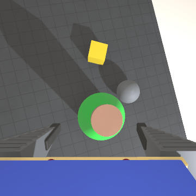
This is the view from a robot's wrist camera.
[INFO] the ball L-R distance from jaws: right: 41 mm
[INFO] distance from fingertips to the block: 162 mm
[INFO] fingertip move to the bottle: right: 2 mm / up: 5 mm / forward: 11 mm
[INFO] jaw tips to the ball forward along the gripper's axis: 122 mm
